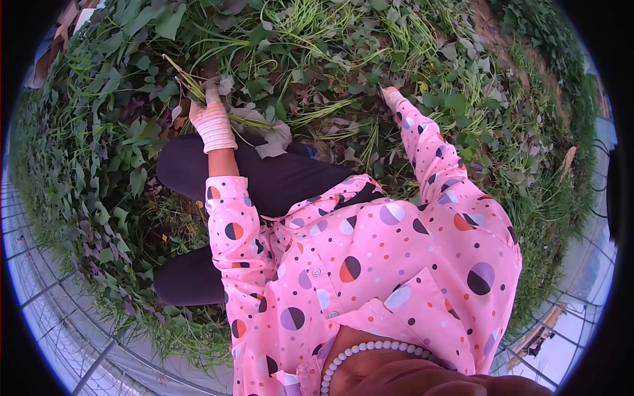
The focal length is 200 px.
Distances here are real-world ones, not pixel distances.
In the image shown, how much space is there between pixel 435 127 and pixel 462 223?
319mm

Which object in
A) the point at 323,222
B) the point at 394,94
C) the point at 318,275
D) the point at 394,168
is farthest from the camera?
the point at 394,168

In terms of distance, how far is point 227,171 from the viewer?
310mm

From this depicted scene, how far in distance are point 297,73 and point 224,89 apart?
31.0 centimetres

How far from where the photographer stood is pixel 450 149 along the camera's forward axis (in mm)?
359

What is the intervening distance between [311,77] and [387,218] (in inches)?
16.08

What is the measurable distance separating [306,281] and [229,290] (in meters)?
0.14

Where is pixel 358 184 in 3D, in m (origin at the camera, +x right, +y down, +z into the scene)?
(0.094, -0.025, 0.418)

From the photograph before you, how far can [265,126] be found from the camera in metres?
0.45

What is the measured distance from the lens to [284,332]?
0.686ft

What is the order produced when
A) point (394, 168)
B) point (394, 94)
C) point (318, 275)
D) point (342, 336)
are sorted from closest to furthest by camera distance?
point (342, 336)
point (318, 275)
point (394, 94)
point (394, 168)

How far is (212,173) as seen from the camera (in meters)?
0.31

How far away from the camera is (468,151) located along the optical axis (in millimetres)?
551

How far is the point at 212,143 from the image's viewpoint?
289 millimetres

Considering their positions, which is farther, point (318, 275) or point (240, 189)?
point (240, 189)

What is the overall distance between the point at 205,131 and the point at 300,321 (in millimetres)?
310

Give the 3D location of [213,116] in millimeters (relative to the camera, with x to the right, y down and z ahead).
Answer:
(-156, -125, 275)

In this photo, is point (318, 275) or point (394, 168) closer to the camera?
point (318, 275)

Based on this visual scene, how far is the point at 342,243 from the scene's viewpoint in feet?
0.84

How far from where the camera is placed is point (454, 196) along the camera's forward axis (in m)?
0.22

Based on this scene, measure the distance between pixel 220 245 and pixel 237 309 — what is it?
113 mm

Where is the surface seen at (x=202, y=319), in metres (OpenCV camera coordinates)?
(-0.458, 0.511, 0.635)

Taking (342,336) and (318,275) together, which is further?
(318,275)
